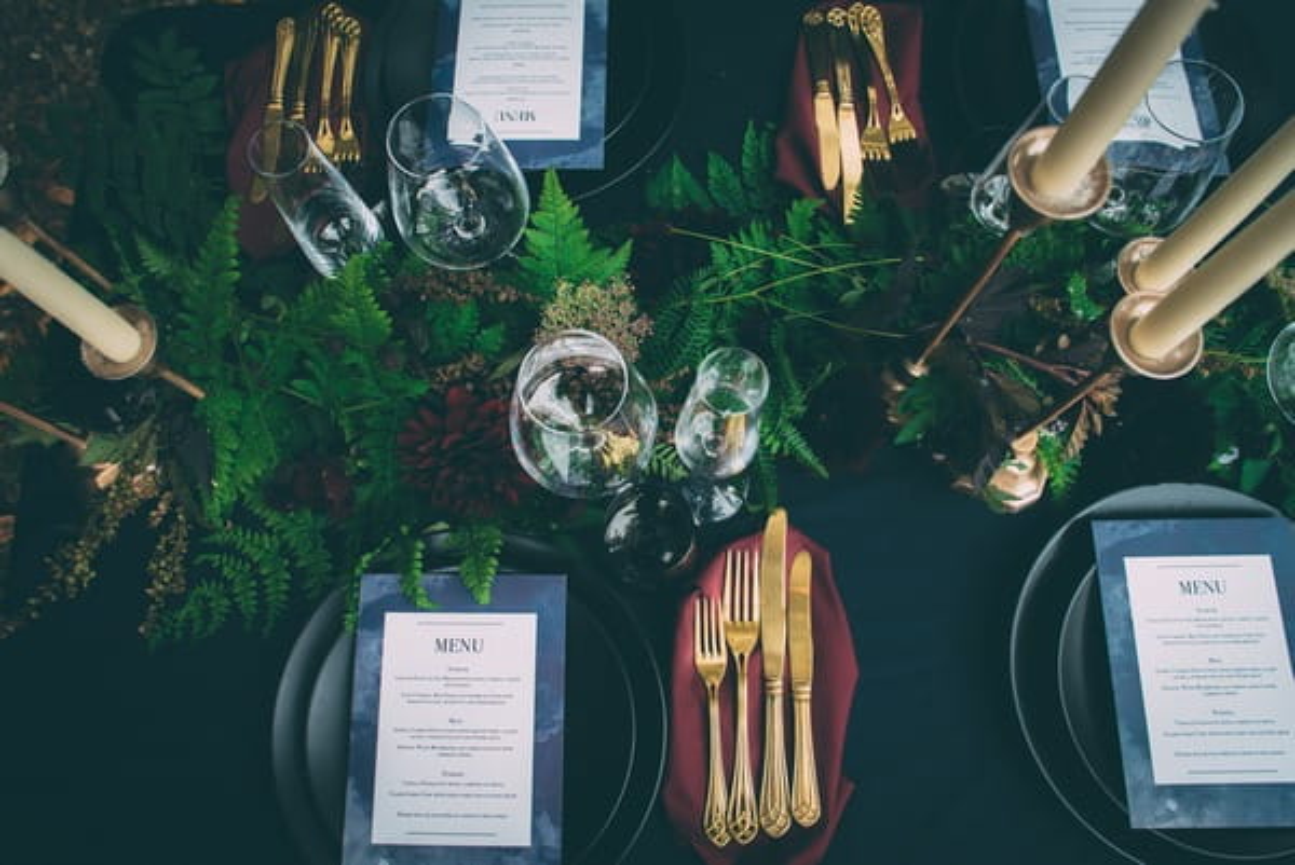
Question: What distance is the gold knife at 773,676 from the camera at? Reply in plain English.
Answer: It's roughly 29.9 in from the lens.

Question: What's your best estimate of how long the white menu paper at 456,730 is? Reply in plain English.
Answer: Best guess, 6.4 in.

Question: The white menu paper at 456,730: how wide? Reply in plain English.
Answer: About 4.3 in.

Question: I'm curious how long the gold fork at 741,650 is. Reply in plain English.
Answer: It comes to about 8.2 in.

